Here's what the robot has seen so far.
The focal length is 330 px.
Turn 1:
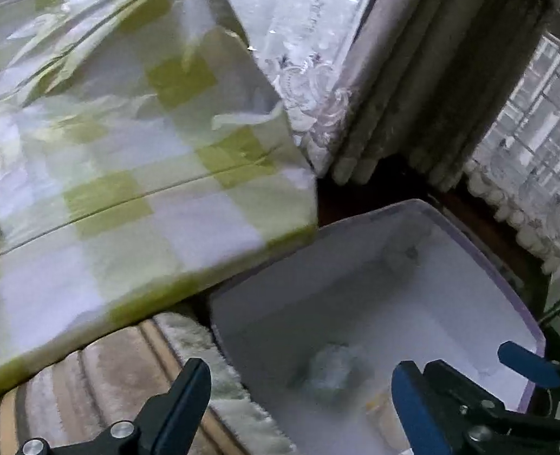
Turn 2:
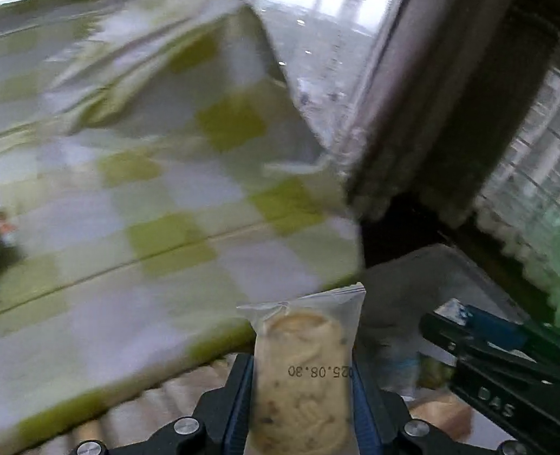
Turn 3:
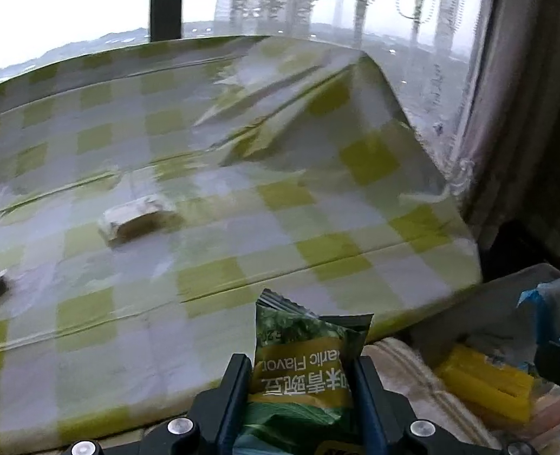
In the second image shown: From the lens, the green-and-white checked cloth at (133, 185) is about 0.274 m away.
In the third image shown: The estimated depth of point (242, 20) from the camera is 0.695 m.
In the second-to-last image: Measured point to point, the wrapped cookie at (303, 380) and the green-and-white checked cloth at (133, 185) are 0.238 m apart.
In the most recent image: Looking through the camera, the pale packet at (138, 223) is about 0.317 m away.
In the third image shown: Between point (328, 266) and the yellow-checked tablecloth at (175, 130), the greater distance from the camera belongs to the yellow-checked tablecloth at (175, 130).
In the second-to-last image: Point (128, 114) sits 0.323 m from the camera.
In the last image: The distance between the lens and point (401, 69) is 0.899 m.
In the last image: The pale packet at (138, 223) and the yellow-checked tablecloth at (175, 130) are 0.213 m apart.
